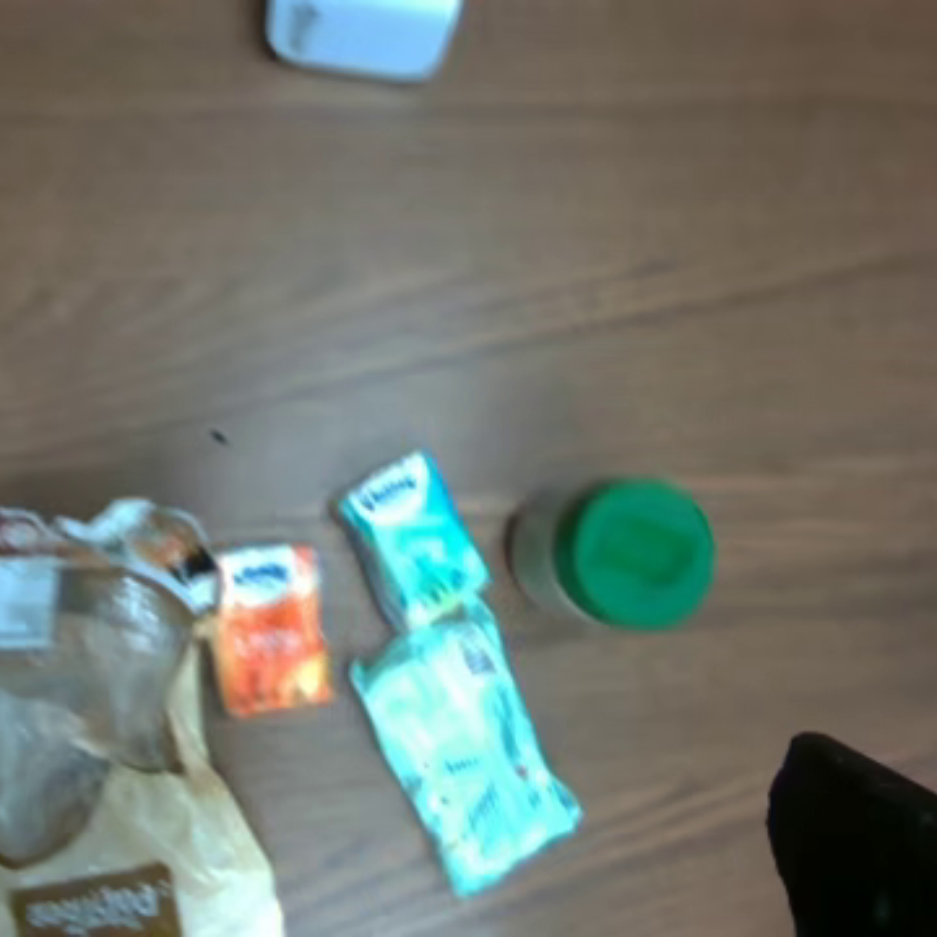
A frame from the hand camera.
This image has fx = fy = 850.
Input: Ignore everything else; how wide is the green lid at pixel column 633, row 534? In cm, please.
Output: 7.0 centimetres, roughly.
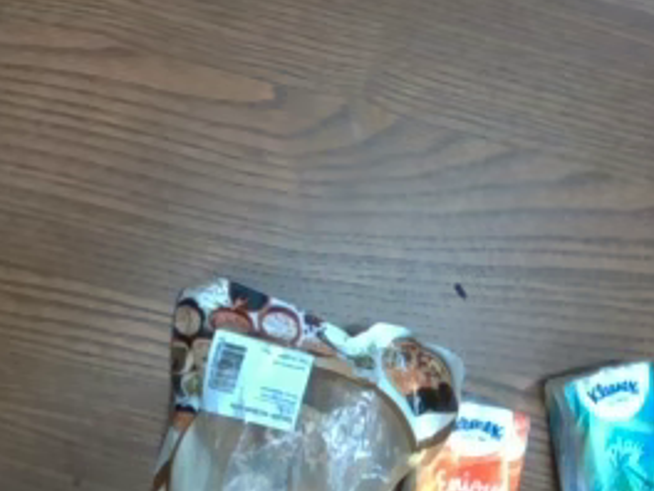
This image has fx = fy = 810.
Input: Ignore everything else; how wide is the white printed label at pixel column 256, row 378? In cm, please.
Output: 4.8 centimetres, roughly.
